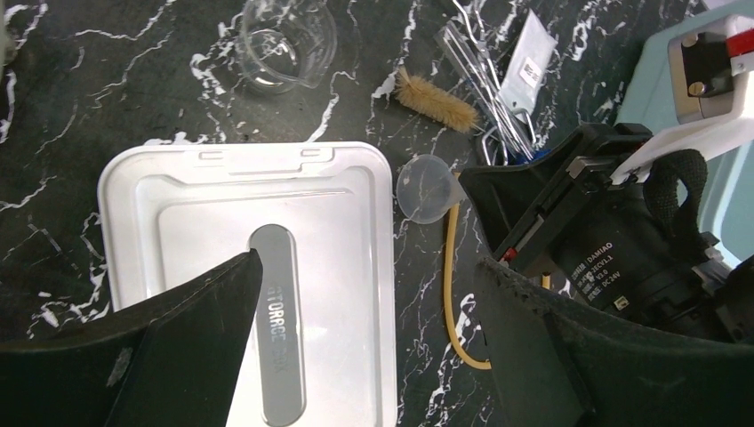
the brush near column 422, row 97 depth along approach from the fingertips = 203 mm
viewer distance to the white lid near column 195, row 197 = 269 mm
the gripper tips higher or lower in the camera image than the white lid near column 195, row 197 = lower
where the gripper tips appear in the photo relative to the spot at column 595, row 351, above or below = above
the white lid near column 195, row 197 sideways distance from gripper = 121 mm left
